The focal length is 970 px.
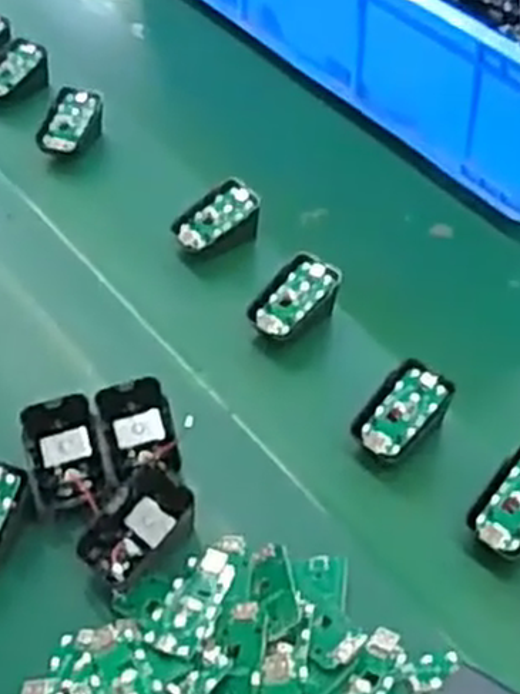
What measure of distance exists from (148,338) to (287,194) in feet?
0.71

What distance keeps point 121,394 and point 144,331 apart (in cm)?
9.3

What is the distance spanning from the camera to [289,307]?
2.329ft

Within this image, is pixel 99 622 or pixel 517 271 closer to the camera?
pixel 99 622

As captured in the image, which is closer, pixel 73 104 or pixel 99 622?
pixel 99 622

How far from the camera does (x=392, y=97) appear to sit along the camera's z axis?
0.86 m

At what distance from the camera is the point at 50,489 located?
0.62 meters

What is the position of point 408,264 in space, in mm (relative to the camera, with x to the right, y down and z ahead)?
(120, -67, 775)

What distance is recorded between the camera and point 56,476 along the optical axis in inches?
24.42

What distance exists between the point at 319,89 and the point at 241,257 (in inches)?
10.22

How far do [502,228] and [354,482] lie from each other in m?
0.29

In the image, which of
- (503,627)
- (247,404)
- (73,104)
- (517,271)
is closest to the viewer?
(503,627)

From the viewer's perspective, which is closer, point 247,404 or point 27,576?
point 27,576

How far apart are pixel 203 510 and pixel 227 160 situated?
399 millimetres

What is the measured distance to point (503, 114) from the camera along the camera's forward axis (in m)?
0.74

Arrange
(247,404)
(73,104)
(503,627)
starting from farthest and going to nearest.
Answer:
(73,104) → (247,404) → (503,627)

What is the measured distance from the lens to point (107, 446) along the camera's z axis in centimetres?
61.8

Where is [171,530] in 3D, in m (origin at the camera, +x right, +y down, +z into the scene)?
(-0.051, 0.107, 0.577)

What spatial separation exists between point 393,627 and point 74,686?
176 millimetres

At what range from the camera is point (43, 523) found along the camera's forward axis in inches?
23.99

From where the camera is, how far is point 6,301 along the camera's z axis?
2.427ft

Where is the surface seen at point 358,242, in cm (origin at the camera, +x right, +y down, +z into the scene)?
(8.1, -8.6, 79.3)

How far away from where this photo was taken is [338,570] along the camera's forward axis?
569 millimetres
